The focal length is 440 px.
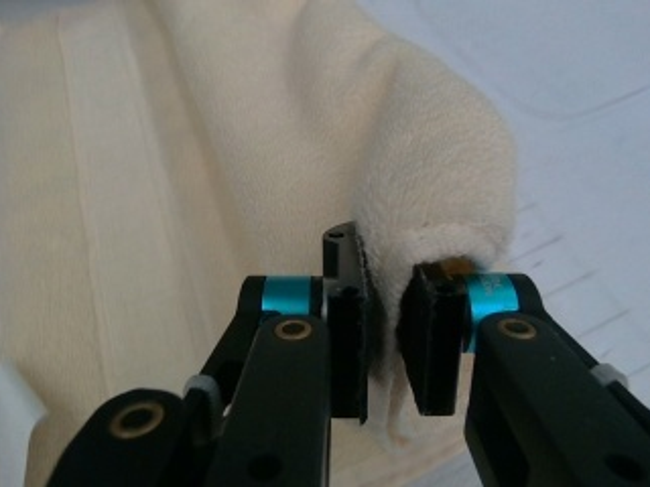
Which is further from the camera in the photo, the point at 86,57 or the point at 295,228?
the point at 86,57

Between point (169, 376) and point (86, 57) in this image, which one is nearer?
point (169, 376)

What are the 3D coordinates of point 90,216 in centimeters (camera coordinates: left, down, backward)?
(11.6, -1.4, -21.9)

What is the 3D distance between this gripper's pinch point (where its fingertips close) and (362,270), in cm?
2.3

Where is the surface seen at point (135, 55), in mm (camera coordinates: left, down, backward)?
(122, -121, -285)

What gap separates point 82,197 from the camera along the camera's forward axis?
22.6 cm

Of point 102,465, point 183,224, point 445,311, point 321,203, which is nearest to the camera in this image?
point 102,465

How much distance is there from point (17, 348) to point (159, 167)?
0.105 meters

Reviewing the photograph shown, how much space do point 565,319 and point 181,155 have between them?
197 mm

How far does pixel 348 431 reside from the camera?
6.18 inches

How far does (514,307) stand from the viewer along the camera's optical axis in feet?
0.261

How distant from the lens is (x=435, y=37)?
26.7 cm

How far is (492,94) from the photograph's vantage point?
238 millimetres

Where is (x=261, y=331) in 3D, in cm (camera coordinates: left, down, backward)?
(1.0, 1.4, -7.1)

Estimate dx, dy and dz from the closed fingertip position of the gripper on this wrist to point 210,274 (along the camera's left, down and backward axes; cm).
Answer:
(6.1, 0.7, -8.3)

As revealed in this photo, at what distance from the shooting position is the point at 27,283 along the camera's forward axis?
0.663ft

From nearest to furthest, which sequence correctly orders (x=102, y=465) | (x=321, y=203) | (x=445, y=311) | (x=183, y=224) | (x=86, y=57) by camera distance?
(x=102, y=465) < (x=445, y=311) < (x=321, y=203) < (x=183, y=224) < (x=86, y=57)

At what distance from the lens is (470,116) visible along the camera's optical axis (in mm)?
107

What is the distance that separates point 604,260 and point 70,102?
29.8 cm

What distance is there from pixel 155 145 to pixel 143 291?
0.089 metres

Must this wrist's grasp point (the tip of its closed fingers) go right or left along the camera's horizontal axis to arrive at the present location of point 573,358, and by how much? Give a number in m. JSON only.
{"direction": "right", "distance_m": 0.025}

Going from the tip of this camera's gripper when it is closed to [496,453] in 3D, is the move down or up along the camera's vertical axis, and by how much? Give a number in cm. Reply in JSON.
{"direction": "down", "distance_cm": 2.5}

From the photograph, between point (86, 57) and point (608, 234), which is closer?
point (608, 234)

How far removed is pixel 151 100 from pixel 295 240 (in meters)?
0.150

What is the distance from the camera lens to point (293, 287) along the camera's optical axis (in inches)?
3.47

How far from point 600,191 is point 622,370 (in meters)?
0.083

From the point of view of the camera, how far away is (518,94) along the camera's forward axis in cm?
23.6
